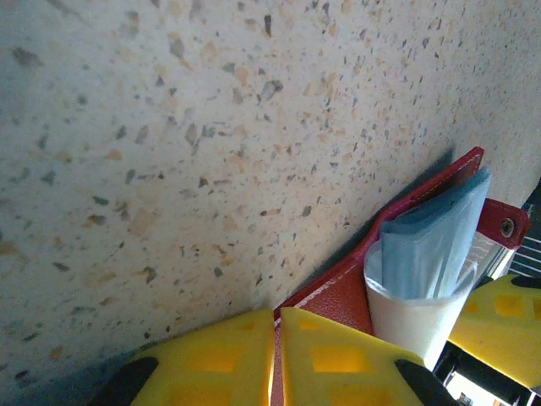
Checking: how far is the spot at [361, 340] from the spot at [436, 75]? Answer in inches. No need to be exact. roughly 4 inches
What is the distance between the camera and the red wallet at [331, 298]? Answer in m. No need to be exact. 0.11 metres.
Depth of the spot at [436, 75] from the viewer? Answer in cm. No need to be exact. 12 centimetres, roughly.
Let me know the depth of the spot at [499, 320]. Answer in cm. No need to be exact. The depth is 14 centimetres.
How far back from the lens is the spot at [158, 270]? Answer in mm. Its depth is about 64 millimetres.
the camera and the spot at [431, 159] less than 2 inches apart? No.
